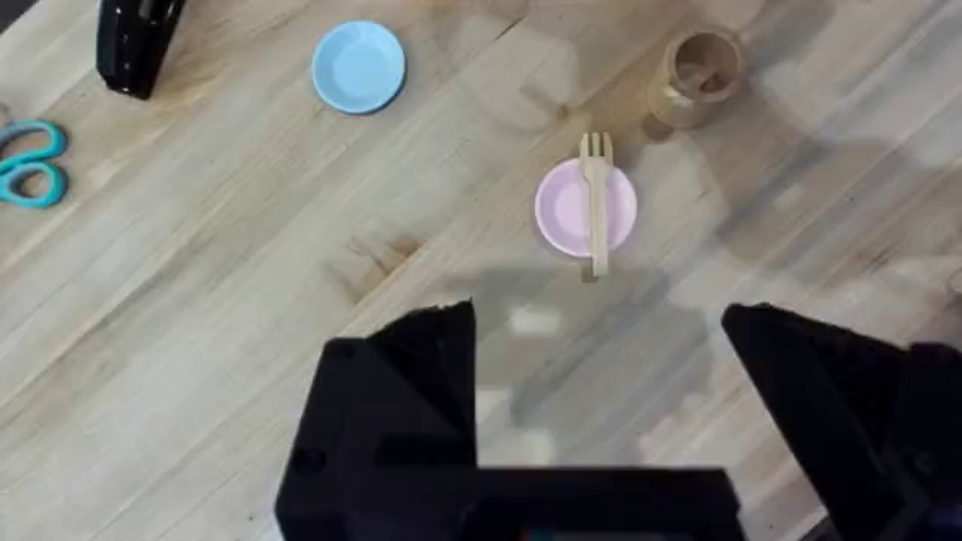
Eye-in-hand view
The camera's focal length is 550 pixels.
Does the wooden cup at (713, 69) fit in 1 inch of space side to side?
Answer: nope
Tell me the distance from the viewpoint to the wooden cup at (713, 69). I need it in inches. Answer in a sentence.
Answer: The wooden cup at (713, 69) has a depth from the camera of 16.6 inches.
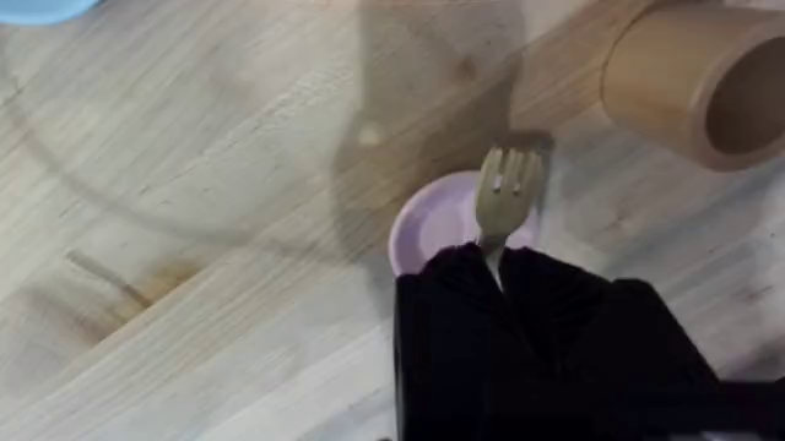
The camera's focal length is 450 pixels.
Tell me the distance from the viewpoint to the brown cylindrical container at (693, 79). I need it in inches. Answer in a sentence.
Answer: The brown cylindrical container at (693, 79) has a depth from the camera of 6.4 inches.
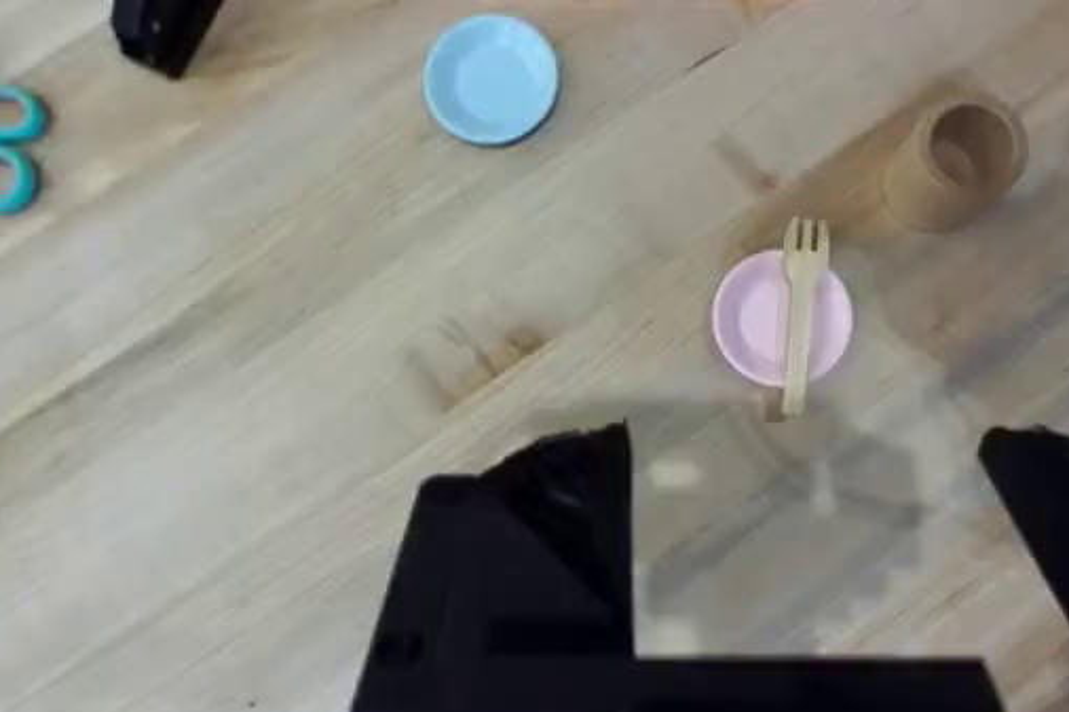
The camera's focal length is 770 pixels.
Tell me the distance from the viewpoint to the light blue dish at (493, 70). I need it in inches. Answer in a sentence.
Answer: The light blue dish at (493, 70) has a depth from the camera of 18.2 inches.
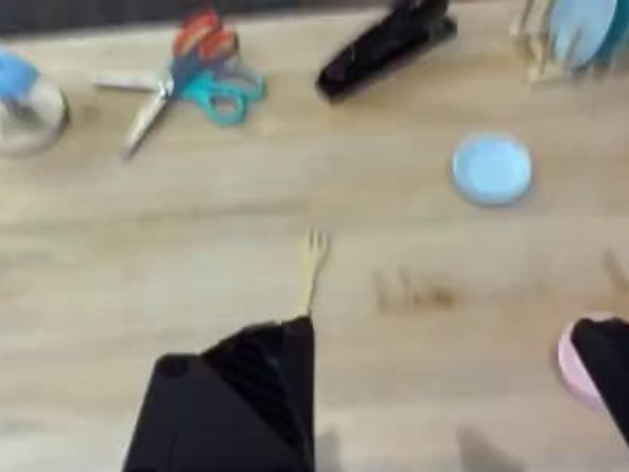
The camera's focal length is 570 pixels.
Tell me the distance from the viewpoint to the pale wooden fork at (316, 241). I need it in inches. Answer in a sentence.
Answer: The pale wooden fork at (316, 241) has a depth from the camera of 22.7 inches.
